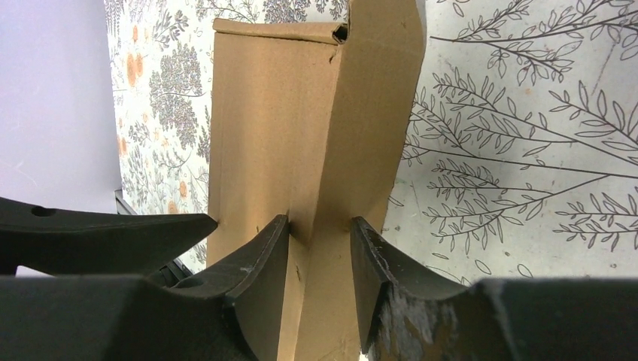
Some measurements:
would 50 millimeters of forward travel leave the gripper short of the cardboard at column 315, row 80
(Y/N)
N

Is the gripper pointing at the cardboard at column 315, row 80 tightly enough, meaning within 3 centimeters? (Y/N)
N

